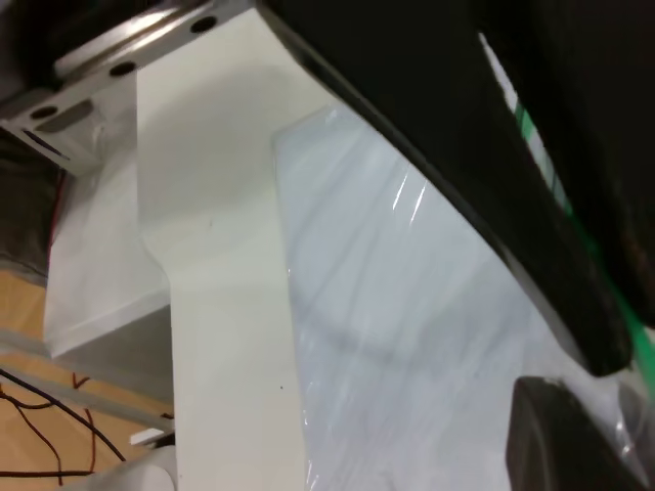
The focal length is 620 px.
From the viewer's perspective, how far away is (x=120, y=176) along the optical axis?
3.749ft

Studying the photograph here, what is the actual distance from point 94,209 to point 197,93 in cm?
75.9

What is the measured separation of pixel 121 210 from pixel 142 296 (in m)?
0.192

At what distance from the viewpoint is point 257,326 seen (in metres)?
0.341

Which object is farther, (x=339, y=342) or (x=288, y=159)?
(x=288, y=159)

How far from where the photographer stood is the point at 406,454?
27.1 centimetres

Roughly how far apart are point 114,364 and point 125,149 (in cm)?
39.5

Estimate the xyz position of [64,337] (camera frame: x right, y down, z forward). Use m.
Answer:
(-0.425, 0.144, 1.040)

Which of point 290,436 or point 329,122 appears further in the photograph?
point 329,122

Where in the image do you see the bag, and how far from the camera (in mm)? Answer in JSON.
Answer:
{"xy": [409, 339], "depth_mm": 291}

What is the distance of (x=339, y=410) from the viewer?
29.7cm

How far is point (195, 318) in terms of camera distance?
367mm

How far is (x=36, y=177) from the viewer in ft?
3.891

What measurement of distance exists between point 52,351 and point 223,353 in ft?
2.647

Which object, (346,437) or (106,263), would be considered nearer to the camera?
(346,437)

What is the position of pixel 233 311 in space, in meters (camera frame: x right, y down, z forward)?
(-0.050, 0.035, 0.354)

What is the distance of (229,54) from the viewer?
1.496ft

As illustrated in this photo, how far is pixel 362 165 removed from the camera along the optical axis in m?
0.349
